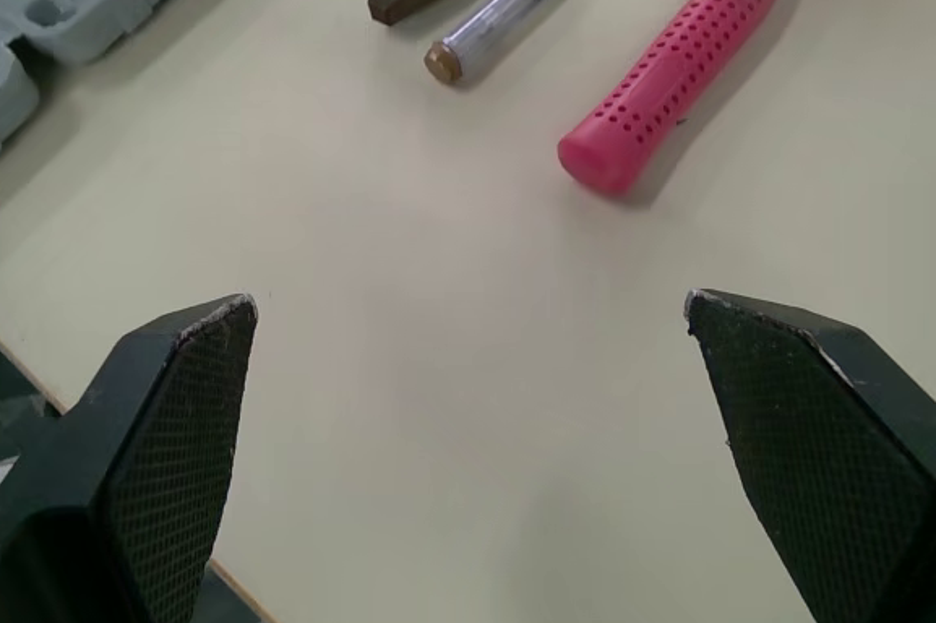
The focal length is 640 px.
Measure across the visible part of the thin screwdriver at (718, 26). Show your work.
Real size ≈ 2.1 cm
Opposite edges: (689, 0), (741, 47)
Size in the image = √((741 - 689)² + (47 - 0)²) = 70 px
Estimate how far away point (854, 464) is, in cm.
6.4
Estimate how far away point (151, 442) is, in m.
0.063
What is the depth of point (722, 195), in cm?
17.0
